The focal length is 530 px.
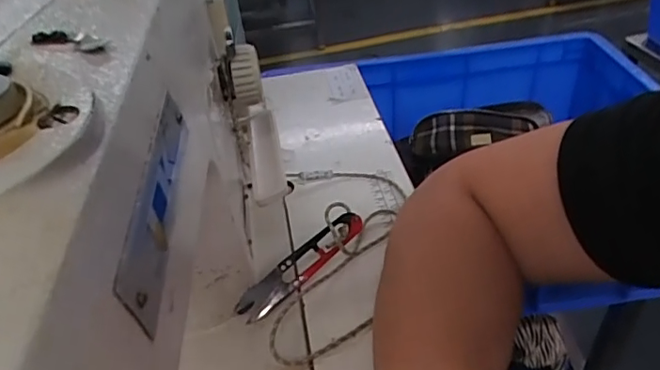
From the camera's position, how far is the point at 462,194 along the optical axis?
0.330 meters

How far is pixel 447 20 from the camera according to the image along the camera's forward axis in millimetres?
2426

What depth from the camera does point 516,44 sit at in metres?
0.815

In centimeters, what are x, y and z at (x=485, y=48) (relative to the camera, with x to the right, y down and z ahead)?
(23.6, -20.8, 80.6)

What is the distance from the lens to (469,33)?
8.192 ft

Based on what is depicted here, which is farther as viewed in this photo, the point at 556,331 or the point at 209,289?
the point at 556,331

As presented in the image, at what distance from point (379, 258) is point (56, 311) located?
0.305 meters

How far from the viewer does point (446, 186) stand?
34.1cm

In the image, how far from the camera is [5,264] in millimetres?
115

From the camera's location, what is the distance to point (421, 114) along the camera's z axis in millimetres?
859

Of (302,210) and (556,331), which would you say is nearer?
(302,210)

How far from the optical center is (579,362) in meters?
0.941

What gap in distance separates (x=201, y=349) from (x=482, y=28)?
2.514 metres

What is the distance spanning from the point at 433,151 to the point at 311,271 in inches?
14.31

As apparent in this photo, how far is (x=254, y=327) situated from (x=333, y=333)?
0.054 meters

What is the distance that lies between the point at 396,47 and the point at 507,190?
89.39 inches

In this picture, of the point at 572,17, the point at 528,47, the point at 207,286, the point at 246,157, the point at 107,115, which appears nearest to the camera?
the point at 107,115

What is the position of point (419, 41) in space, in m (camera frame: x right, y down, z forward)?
(0.391, -0.624, 2.309)

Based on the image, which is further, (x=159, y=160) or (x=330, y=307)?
(x=330, y=307)

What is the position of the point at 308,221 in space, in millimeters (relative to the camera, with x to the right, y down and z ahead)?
(-17, 30, 438)

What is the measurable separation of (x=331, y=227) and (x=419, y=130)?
1.178ft

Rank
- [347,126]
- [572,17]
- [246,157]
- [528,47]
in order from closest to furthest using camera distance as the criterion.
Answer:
[246,157]
[347,126]
[528,47]
[572,17]

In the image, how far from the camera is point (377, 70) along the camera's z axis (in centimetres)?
78.5
